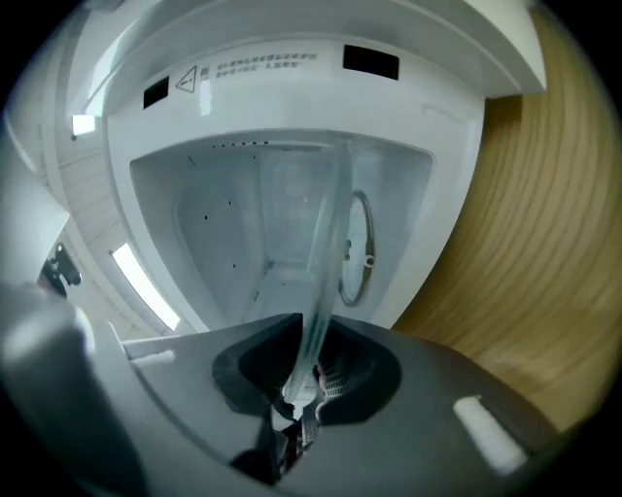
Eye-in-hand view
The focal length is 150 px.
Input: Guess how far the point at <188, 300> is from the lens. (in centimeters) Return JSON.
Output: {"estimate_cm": 11.6}
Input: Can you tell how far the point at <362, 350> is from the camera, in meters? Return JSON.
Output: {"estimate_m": 0.063}
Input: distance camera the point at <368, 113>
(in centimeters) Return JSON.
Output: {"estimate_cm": 4.0}
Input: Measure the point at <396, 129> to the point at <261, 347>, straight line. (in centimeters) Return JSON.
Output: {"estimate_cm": 11.4}
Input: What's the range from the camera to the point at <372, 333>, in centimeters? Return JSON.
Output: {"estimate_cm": 7.3}
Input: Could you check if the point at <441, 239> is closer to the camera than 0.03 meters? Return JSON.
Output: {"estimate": false}
